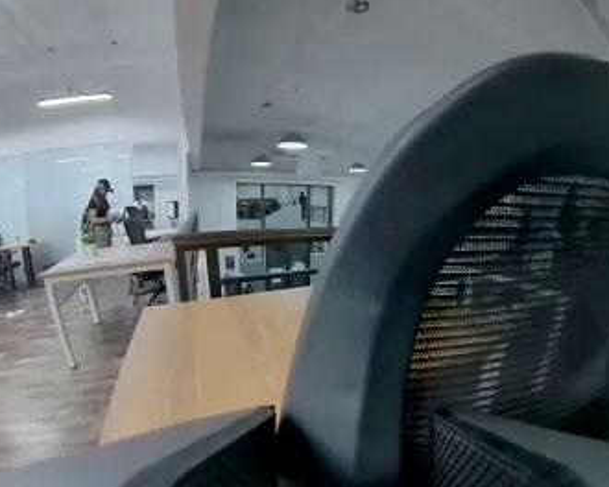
point (294,28) depth:
141.3 inches
Euclidean distance point (106,379) to point (196,375):
76.1 inches
far object point (189,353) vs point (196,375):
point (189,353)
